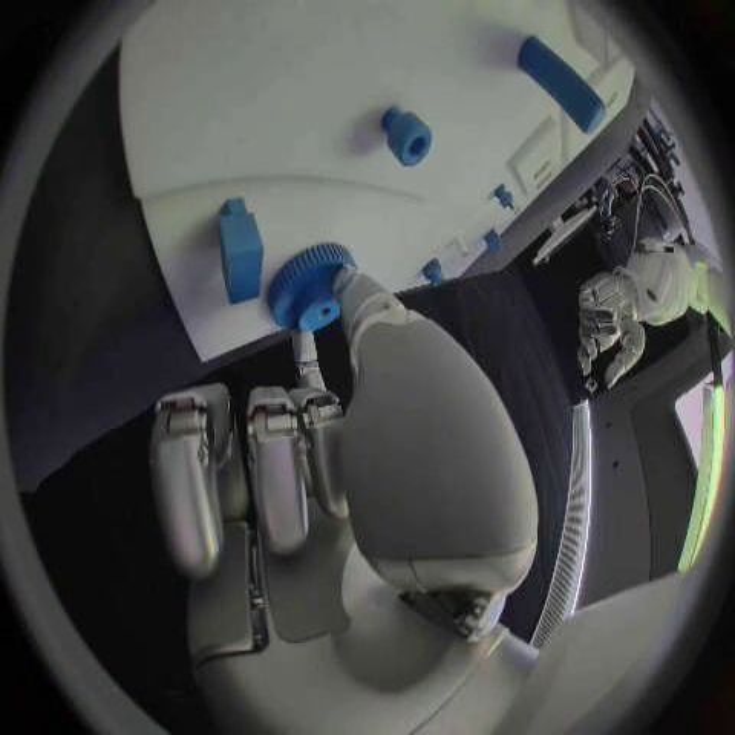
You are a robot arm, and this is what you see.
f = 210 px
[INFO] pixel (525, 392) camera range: 106.5 cm
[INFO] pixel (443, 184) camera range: 10.8 cm
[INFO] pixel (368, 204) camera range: 9.5 cm
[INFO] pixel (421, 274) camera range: 23.4 cm
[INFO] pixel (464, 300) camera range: 100.8 cm
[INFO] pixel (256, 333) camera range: 14.0 cm
